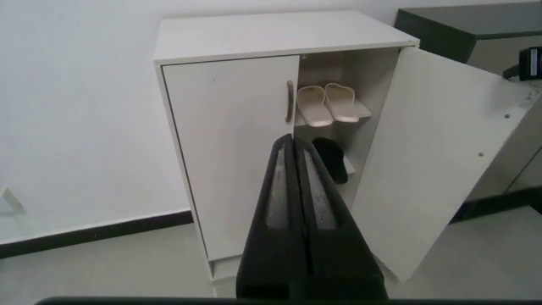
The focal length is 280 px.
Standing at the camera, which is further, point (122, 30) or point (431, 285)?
point (431, 285)

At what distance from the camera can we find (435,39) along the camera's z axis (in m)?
0.664

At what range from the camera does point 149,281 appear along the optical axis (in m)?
0.932

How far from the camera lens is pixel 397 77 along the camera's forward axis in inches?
23.85

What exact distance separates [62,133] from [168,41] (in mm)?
489

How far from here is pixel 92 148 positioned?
802mm

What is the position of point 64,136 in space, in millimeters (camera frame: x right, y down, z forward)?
(-563, -52, 758)

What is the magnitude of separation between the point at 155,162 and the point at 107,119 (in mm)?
195

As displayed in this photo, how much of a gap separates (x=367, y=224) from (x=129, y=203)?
81.1 centimetres

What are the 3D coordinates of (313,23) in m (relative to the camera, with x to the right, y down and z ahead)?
(0.096, -0.289, 0.605)

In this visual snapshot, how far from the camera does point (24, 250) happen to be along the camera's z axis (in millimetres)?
975

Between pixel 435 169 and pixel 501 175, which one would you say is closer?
pixel 435 169

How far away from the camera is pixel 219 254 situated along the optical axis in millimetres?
817

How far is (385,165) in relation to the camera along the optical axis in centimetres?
73.2

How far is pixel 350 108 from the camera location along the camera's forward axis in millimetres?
703

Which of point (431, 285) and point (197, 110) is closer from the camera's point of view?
point (197, 110)

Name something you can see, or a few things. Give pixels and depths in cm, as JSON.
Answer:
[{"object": "open door", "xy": [440, 152], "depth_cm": 59.2}, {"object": "black slippers", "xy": [329, 157], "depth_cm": 85.8}, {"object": "white slippers", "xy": [333, 101], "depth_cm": 72.0}]

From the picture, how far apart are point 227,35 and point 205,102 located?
5.24 inches
